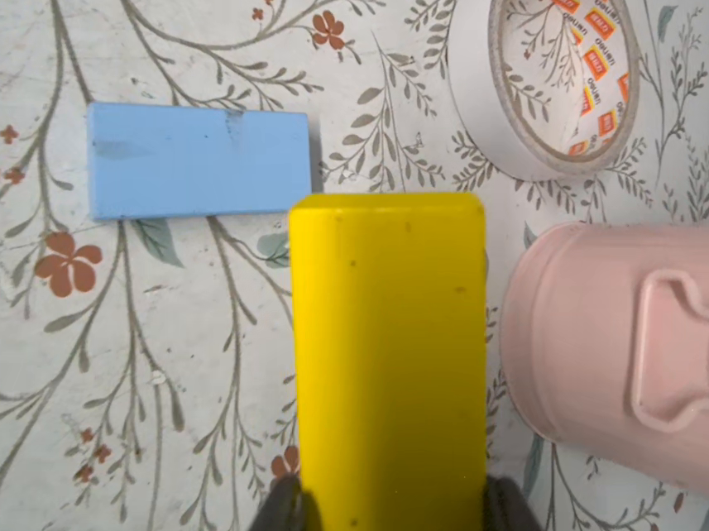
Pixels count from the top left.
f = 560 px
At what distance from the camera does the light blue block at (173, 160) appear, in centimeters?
Close to 15.3 centimeters.
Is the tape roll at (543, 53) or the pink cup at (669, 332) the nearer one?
The pink cup is nearer the lens.
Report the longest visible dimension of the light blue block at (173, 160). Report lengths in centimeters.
Estimated 6.0 centimeters.
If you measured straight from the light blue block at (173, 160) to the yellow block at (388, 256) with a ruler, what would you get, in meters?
Roughly 0.093 meters in a straight line.
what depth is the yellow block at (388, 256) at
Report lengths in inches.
Approximately 3.3 inches.
